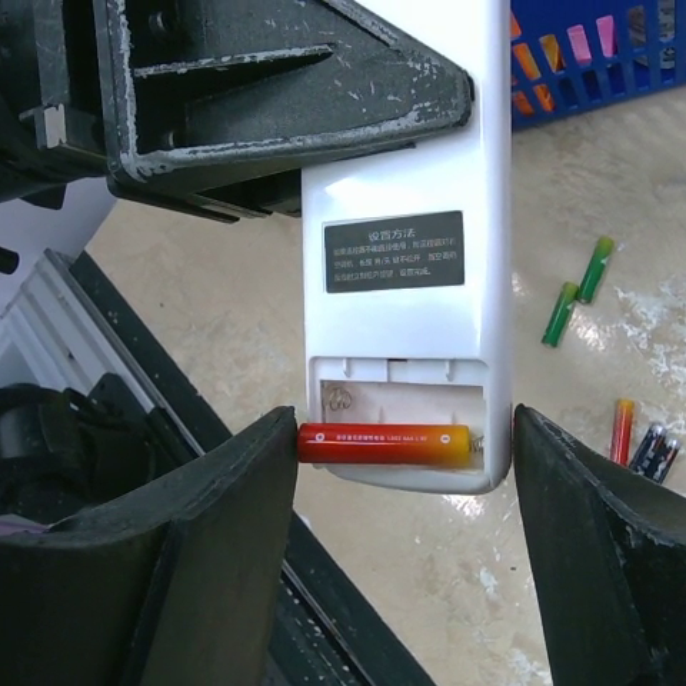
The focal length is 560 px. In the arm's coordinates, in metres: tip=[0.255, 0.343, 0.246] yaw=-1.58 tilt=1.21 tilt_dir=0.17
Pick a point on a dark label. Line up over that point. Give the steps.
Dark label: at (405, 250)
Spot straight below the gripper: (406, 419)
Offset right in the image ≈ 0.011 m
Offset up in the image ≈ 0.036 m
Image right, in the arm's axes = (cos(yaw), sin(yaw)) = (cos(-1.58), sin(-1.58)) = (-0.009, -1.000)
Image up, in the arm's axes = (-sin(yaw), cos(yaw)) = (1.000, -0.009)
Move = offset right × image right + offset up × image up = 0.011 × (-0.009, -1.000) + 0.036 × (1.000, -0.009) = (0.036, -0.011) m
Target = tip + move = (0.255, 0.343) + (0.036, -0.011) = (0.291, 0.332) m
Length of the move = √(0.036² + (-0.011)²) = 0.038 m
Lined up already (within 0.02 m)? 0.038 ≥ 0.02, so no
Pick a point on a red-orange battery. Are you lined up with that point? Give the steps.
Red-orange battery: at (325, 443)
Spot straight below the gripper: (406, 419)
Offset right in the image ≈ -0.014 m
Offset up in the image ≈ -0.007 m
Image right, in the arm's axes = (cos(yaw), sin(yaw)) = (cos(-1.58), sin(-1.58)) = (-0.009, -1.000)
Image up, in the arm's axes = (-sin(yaw), cos(yaw)) = (1.000, -0.009)
Move = offset right × image right + offset up × image up = -0.014 × (-0.009, -1.000) + (-0.007) × (1.000, -0.009) = (-0.007, 0.014) m
Target = tip + move = (0.255, 0.343) + (-0.007, 0.014) = (0.248, 0.357) m
Length of the move = √((-0.007)² + 0.014²) = 0.016 m
Lined up (within 0.02 m)? 0.016 < 0.02, so yes
